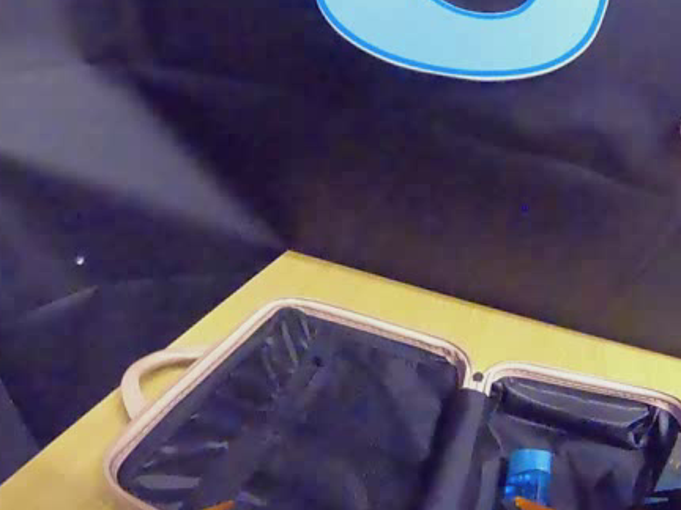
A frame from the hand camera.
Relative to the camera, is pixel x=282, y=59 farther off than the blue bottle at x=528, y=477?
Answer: Yes.
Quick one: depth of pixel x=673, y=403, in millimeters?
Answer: ~418 mm.
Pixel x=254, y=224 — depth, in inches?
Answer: ~28.3 in.
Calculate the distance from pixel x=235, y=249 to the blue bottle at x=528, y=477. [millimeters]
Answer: ~530 mm.
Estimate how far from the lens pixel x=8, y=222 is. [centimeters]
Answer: ~55.7 cm.
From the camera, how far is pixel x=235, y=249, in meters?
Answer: ~0.735 m.
